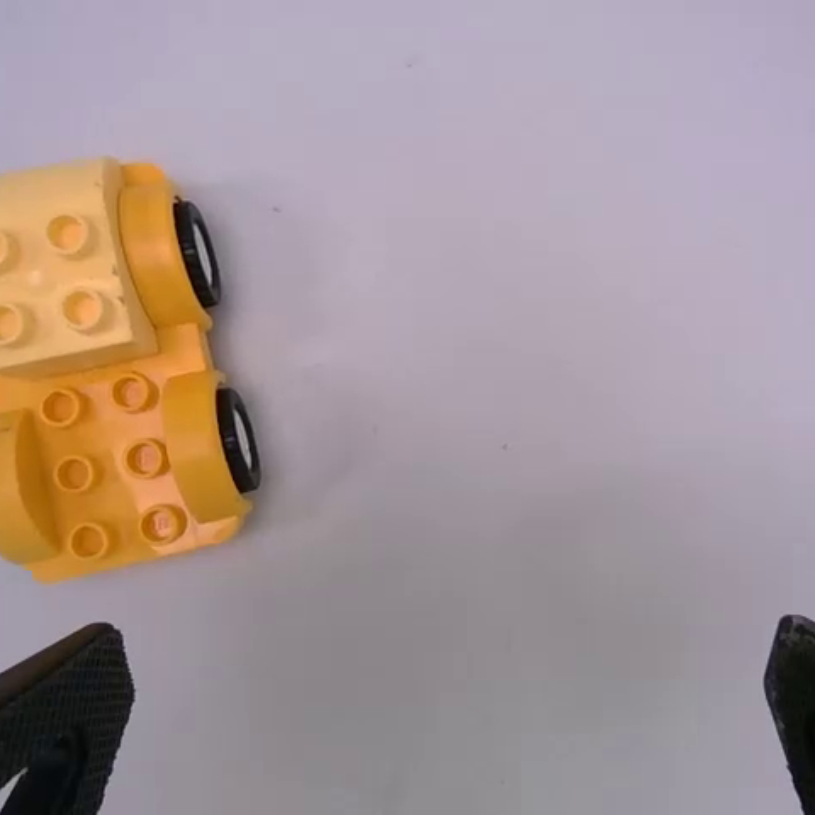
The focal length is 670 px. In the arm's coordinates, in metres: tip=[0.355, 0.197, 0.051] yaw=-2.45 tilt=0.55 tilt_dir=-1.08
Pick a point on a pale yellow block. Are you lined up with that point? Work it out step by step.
Pale yellow block: at (56, 309)
Going straight down, the gripper lands at: (409, 569)
Error right in the picture: about -0.076 m
Error up in the picture: about 0.060 m
Picture right, in the arm's axes = (cos(yaw), sin(yaw)) = (cos(-2.45), sin(-2.45)) = (-0.770, -0.638)
Picture up, in the arm's axes = (-sin(yaw), cos(yaw)) = (0.638, -0.770)
Move = error right * picture right + error up * picture up = -0.076 * (-0.770, -0.638) + 0.060 * (0.638, -0.770) = (0.097, 0.002) m
Target = tip + move = (0.355, 0.197) + (0.097, 0.002) = (0.452, 0.199) m
Distance to move = sqrt(0.097^2 + 0.002^2) = 0.097 m
Lined up (within 0.02 m)? 0.097 >= 0.02, so no
